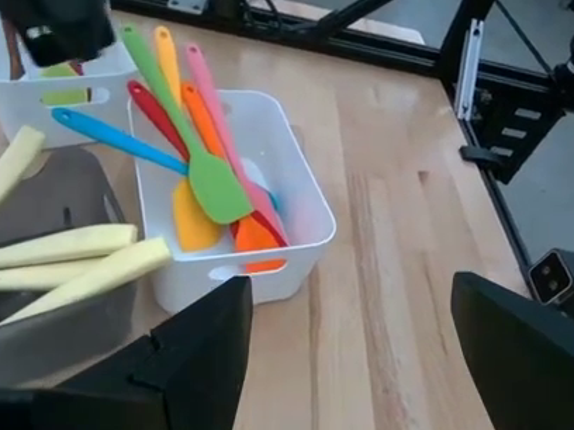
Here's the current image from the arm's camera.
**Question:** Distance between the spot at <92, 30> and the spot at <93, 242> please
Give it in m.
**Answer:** They're about 0.127 m apart.

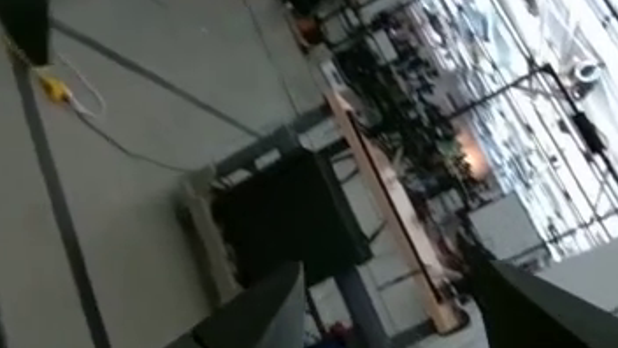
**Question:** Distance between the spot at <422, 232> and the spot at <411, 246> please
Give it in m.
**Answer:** They're about 0.265 m apart.

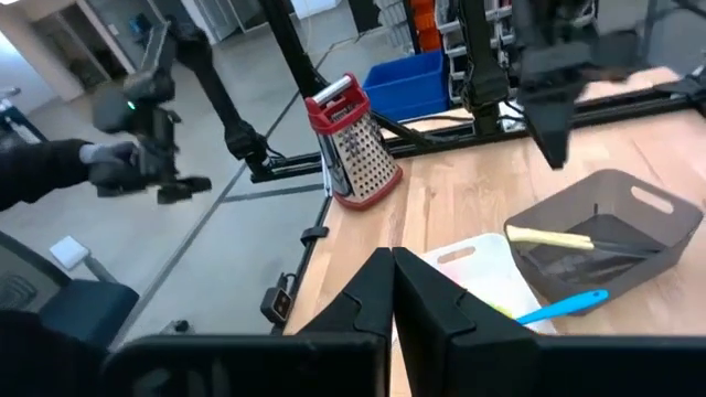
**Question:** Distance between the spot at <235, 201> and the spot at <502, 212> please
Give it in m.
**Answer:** They're about 2.443 m apart.

